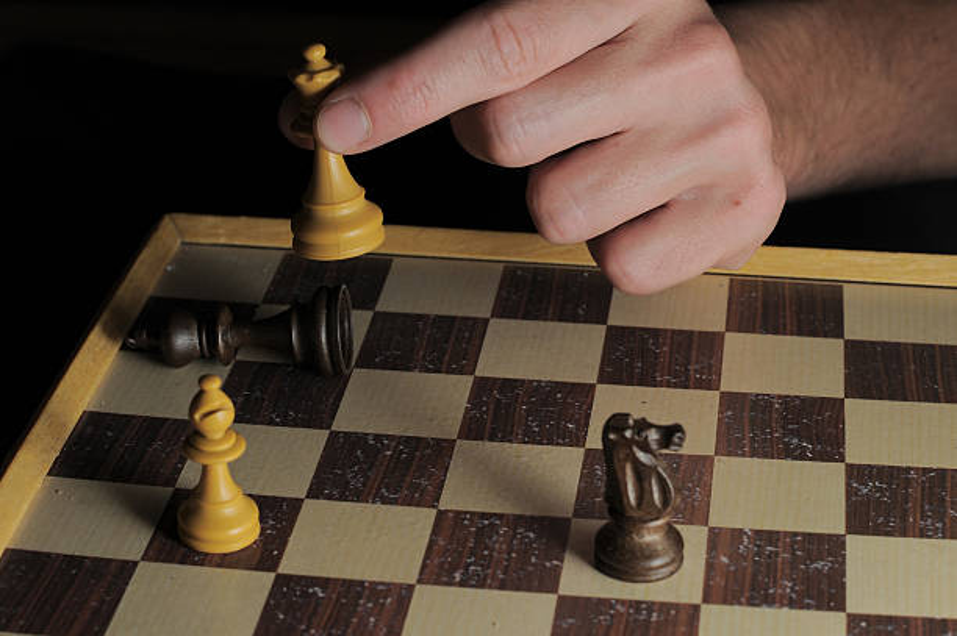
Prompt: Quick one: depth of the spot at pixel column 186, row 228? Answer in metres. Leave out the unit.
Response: 0.607

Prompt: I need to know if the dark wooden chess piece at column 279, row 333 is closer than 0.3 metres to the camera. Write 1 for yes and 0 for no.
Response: 0

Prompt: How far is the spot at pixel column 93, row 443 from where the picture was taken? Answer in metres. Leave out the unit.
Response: 0.514

